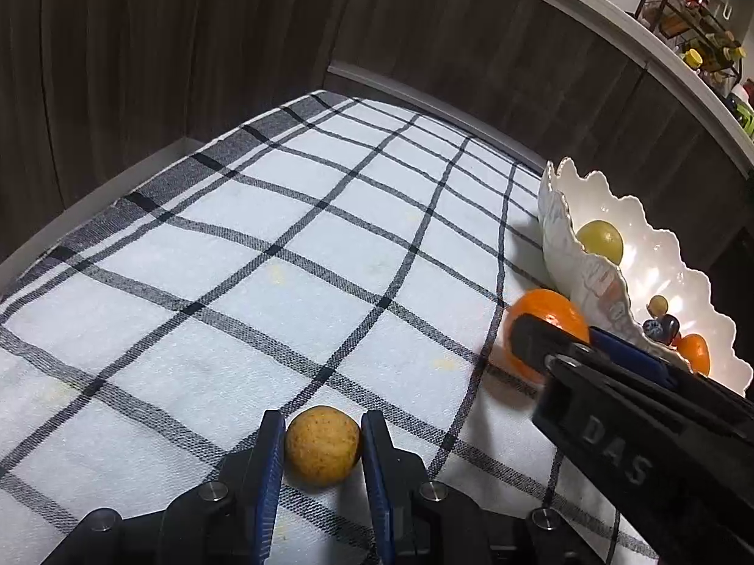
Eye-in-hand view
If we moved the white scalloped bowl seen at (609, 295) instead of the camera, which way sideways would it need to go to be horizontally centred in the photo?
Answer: left
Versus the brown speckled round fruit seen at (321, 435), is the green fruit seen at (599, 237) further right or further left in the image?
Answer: right
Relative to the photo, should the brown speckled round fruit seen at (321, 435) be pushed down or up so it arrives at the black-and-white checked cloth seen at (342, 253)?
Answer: up
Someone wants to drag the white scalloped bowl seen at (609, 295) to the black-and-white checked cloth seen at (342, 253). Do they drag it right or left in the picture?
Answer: left
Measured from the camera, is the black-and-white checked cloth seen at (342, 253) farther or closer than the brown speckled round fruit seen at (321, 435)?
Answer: farther
